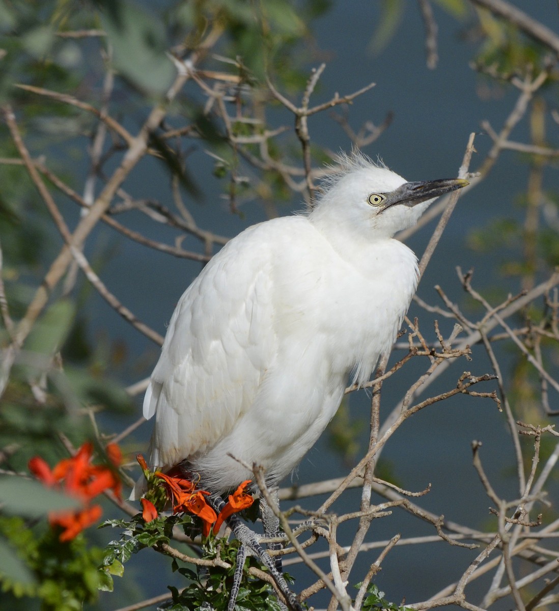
Could a parallel gripper set to 23 centimetres close around the white egret? Write 1 for yes and 0 for no.
Answer: 1
What is the true 3D distance from the white egret @ <284, 330> to the orange flower @ <199, 501>, in cm?
Answer: 13.8 centimetres
how long the orange flower @ <199, 501> is, in cm?
Answer: 7.9 centimetres
